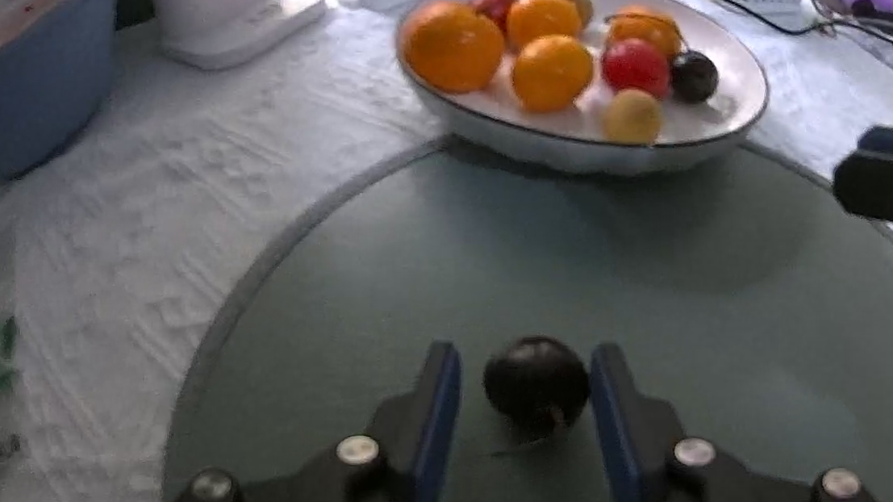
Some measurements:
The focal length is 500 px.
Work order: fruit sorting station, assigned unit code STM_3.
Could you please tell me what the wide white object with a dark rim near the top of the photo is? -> It is a shallow bowl with several pieces of fruit in it.
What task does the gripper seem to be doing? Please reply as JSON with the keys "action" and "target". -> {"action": "picking up or putting down", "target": "small dark round object"}
would the dark plum @ x=537, y=386 be more than 6cm across
Return JSON. -> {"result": false}
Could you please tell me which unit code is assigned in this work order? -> The assigned unit code is STM_3.
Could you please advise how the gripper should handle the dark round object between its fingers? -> Close the fingers gently and evenly on both sides of it, so that it is neither squashed nor rolled away.
Distance of the white bowl @ x=759, y=95 relative to the dark plum @ x=537, y=386? (Unit: cm) No need to be exact. Return JSON. -> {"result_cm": 17}
Tell me the distance from the viewpoint to the grey-green mat @ x=686, y=281. (Unit: cm) No need to be exact. Return JSON. -> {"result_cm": 17}
Say the depth of the dark plum @ x=537, y=386. (Unit: cm) No need to be exact. Return JSON. -> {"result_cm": 11}
